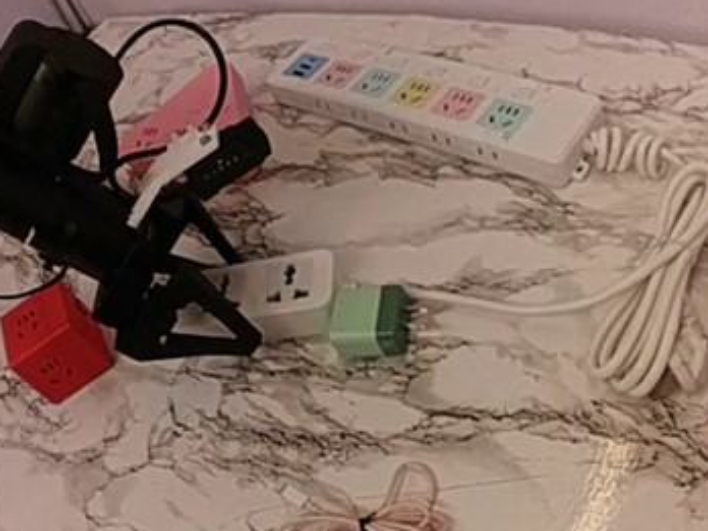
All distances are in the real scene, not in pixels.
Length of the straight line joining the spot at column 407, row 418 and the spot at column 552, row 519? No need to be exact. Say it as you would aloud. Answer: eleven centimetres
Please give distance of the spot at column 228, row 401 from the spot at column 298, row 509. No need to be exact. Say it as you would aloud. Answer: ten centimetres
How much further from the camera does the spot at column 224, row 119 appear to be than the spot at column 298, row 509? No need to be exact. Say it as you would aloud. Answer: twenty centimetres
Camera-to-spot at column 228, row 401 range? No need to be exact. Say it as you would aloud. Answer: forty-six centimetres
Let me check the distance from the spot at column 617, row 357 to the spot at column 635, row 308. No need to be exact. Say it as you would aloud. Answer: five centimetres
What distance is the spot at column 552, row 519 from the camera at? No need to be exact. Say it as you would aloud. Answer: thirty-five centimetres
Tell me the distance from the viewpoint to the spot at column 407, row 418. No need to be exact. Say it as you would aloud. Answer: forty-two centimetres
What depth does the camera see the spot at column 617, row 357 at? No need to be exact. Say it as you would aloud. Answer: thirty-seven centimetres
